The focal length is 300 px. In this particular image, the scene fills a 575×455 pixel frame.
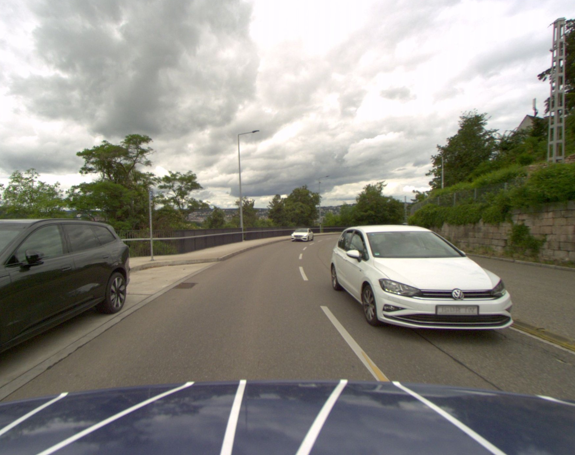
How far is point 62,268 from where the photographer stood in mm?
3740

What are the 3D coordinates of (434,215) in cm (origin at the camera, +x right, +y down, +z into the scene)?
(1035, -88, 2362)

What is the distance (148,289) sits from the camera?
7884mm

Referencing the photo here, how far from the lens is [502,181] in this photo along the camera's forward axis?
16.9 m

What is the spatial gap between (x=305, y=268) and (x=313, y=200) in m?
49.1

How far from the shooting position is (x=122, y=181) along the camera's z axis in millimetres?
22429

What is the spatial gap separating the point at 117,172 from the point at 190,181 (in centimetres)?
694

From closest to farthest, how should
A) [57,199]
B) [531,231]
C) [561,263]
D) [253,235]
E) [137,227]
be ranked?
[561,263], [531,231], [57,199], [137,227], [253,235]

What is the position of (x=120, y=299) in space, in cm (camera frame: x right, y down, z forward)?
(-320, 137, 525)

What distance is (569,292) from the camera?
27.9ft

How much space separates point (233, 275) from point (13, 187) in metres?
16.2

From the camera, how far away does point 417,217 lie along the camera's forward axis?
28199 millimetres

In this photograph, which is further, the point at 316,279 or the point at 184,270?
the point at 184,270

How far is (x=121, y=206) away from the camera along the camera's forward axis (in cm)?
2194

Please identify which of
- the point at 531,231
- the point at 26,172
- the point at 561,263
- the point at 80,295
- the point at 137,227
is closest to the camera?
the point at 80,295

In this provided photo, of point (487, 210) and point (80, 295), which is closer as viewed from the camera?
point (80, 295)

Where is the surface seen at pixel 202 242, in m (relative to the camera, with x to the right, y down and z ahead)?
(-5.61, 0.97, 18.62)

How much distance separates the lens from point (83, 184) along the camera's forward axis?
1972cm

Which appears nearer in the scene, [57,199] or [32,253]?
[32,253]

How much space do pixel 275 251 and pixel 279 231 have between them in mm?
20398

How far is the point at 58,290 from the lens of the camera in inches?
139

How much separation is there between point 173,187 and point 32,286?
26183 mm

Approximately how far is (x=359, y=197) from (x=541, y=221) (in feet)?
206
